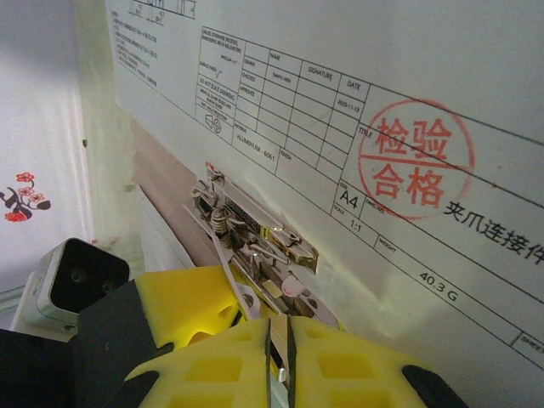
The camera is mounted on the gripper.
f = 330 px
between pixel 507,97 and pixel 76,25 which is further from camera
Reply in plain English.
Pixel 76,25 is farther.
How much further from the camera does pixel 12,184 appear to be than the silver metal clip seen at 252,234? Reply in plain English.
Looks like 33.2 cm.
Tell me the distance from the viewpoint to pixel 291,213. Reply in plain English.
9.8 cm from the camera.
